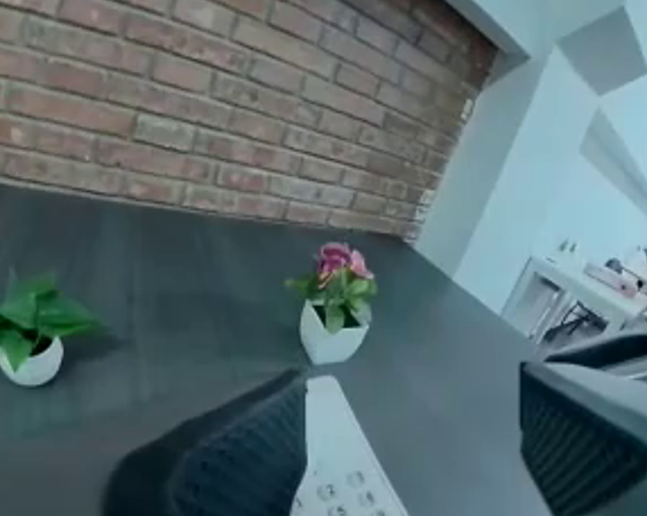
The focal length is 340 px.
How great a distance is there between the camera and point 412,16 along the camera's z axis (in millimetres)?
680

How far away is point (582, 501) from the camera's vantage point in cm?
5.3

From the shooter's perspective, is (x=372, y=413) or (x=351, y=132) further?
(x=351, y=132)

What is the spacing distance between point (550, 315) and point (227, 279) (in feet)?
7.556

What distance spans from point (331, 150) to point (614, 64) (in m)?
0.924

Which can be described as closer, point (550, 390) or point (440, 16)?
point (550, 390)

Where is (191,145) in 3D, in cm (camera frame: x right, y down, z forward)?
(-27.4, -21.7, 67.0)

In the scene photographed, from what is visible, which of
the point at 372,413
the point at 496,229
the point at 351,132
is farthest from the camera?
the point at 496,229

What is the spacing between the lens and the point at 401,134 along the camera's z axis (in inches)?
33.87

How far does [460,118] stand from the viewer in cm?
91.3

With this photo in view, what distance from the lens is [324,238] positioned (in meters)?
0.838

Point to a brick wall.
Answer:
[91,5]

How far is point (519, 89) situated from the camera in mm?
768

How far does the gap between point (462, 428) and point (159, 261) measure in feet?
1.656

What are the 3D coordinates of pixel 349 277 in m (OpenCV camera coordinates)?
(0.031, 0.024, 0.425)

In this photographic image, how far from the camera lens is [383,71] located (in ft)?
2.426

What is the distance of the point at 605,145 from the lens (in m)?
1.313

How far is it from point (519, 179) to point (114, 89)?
103.0 centimetres
